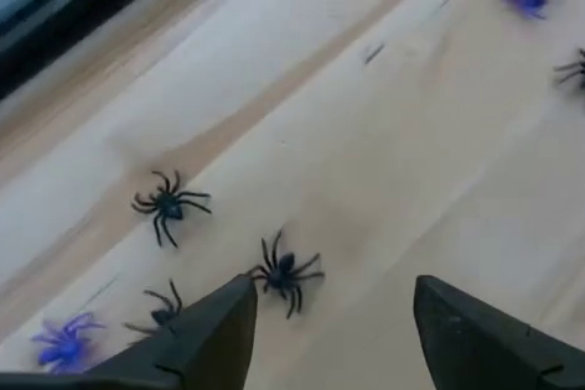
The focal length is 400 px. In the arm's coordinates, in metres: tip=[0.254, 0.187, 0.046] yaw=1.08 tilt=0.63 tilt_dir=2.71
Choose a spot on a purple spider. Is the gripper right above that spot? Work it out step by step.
Purple spider: at (62, 343)
Spot straight below the gripper: (335, 311)
Gap right in the image: about -0.110 m
Gap up in the image: about -0.013 m
Image right, in the arm's axes = (cos(yaw), sin(yaw)) = (cos(1.08), sin(1.08)) = (0.471, 0.882)
Image up, in the arm's axes = (-sin(yaw), cos(yaw)) = (-0.882, 0.471)
Move = gap right * image right + gap up * image up = -0.110 * (0.471, 0.882) + (-0.013) * (-0.882, 0.471) = (-0.040, -0.103) m
Target = tip + move = (0.254, 0.187) + (-0.040, -0.103) = (0.214, 0.084) m
Length of the move = sqrt((-0.040)^2 + (-0.103)^2) = 0.110 m
Lined up (within 0.02 m)? 0.110 >= 0.02, so no
